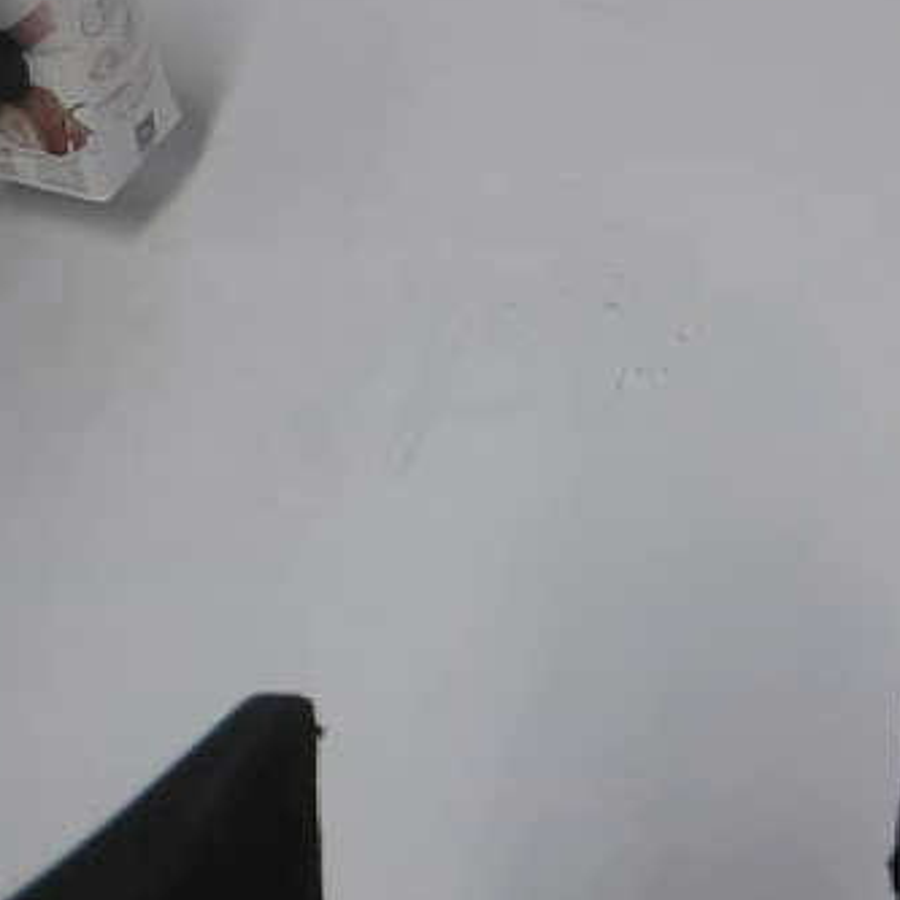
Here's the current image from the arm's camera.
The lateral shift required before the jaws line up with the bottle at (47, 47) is 16.7 cm left.
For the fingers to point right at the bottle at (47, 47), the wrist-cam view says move up.
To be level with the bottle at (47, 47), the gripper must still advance 33.3 cm.
